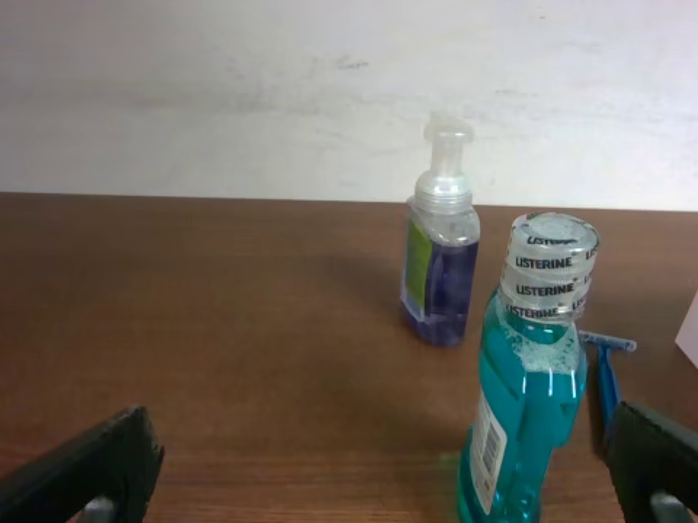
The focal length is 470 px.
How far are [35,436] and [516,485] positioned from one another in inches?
11.57

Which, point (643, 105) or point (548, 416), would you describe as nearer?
point (548, 416)

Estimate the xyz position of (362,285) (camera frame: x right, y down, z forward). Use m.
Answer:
(0.014, 0.023, 0.456)

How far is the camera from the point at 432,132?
58.1 cm

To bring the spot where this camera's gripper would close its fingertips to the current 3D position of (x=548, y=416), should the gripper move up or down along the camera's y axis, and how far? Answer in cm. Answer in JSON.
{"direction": "down", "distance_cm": 2.3}

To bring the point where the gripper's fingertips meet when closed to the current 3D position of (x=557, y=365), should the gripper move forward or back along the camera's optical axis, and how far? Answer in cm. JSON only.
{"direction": "forward", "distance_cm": 7.2}

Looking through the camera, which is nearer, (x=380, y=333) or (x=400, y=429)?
(x=400, y=429)

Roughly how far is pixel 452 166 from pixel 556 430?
0.709 feet

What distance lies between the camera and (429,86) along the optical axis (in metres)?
0.553

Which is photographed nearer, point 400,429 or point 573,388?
point 573,388

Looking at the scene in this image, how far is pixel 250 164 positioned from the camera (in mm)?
624

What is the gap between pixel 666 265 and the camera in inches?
18.87

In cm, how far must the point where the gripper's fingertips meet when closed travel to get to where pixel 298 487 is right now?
20.6

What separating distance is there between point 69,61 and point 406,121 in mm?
404

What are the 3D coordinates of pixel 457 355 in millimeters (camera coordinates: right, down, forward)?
(86, 74, 366)

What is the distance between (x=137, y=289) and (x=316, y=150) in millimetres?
273

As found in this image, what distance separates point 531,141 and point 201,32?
41.1 centimetres

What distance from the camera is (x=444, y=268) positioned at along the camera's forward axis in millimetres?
340

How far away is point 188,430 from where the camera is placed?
312 mm

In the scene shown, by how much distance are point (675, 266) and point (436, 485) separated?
0.383m

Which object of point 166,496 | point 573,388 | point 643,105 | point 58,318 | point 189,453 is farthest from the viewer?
point 643,105

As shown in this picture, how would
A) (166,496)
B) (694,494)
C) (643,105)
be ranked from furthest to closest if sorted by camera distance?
(643,105) > (166,496) > (694,494)

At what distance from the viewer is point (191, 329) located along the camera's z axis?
0.404 meters

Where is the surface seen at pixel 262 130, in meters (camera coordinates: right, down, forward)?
(-0.106, -0.164, 0.599)

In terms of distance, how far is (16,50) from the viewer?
57.8 cm

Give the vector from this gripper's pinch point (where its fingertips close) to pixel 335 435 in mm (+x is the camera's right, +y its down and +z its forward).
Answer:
(-15, 78, 210)

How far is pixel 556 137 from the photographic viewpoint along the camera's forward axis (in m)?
0.569
